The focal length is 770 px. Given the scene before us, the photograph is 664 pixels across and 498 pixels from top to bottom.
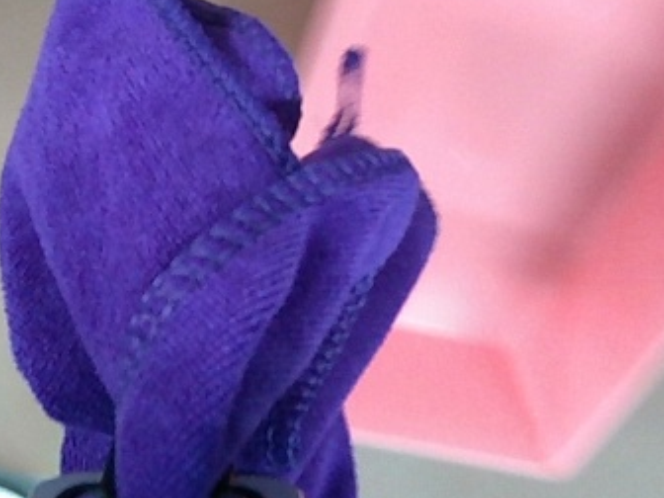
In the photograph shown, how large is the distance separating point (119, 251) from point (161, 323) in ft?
0.07

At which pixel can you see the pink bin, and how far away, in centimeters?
(585,184), 50.6 centimeters

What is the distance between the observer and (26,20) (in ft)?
1.31

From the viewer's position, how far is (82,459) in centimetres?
15.2

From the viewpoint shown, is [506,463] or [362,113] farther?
[506,463]

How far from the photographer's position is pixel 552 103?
1.523 feet

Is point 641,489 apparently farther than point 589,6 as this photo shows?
Yes

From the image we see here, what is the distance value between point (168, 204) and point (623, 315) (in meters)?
0.42

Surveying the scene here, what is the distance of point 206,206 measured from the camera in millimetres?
125

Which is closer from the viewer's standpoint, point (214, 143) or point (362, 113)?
point (214, 143)

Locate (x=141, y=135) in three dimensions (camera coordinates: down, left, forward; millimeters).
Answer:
(-20, 34, 131)

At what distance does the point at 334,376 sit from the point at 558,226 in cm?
41.0

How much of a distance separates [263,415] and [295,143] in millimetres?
217

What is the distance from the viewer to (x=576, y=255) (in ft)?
1.78

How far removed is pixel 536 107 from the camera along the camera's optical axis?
0.47 meters

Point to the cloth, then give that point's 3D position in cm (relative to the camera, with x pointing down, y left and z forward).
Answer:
(190, 263), at (0.2, 2.2, 11.5)

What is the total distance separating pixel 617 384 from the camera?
48.9 centimetres

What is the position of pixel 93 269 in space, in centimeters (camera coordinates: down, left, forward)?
(0.4, 4.2, 13.0)

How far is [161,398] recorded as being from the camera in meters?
0.11
